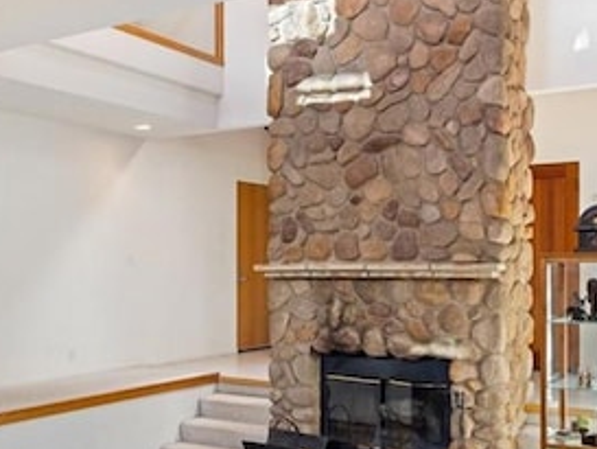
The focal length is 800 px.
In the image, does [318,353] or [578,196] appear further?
[578,196]

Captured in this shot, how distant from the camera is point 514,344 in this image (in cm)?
514

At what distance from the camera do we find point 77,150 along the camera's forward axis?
21.3 ft

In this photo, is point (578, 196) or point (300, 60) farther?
point (578, 196)

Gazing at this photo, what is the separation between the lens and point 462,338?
5.00 m

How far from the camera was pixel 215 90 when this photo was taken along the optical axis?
670 centimetres

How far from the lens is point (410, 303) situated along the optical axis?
204 inches

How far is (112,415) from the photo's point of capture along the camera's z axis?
5327mm

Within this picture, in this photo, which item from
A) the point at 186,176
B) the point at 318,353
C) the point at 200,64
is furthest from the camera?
the point at 186,176

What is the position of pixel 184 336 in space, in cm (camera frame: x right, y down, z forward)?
(-109, 107, 755)

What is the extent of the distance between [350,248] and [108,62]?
6.99 ft

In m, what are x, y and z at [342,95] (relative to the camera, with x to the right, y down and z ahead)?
(0.28, -0.86, 5.53)

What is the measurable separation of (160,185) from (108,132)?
2.61 feet

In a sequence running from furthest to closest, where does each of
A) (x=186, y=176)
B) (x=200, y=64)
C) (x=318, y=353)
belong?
(x=186, y=176), (x=200, y=64), (x=318, y=353)

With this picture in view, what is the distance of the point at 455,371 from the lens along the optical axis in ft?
16.3

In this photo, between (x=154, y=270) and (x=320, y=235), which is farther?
(x=154, y=270)

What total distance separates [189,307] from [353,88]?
10.1ft

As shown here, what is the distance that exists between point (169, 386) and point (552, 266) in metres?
2.99

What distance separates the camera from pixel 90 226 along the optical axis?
657cm

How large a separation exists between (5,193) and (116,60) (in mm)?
1304

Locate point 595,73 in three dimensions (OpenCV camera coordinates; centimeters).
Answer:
(182, -92, 522)

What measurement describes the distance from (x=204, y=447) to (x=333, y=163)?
224 centimetres

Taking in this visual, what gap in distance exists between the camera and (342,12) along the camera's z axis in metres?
5.60
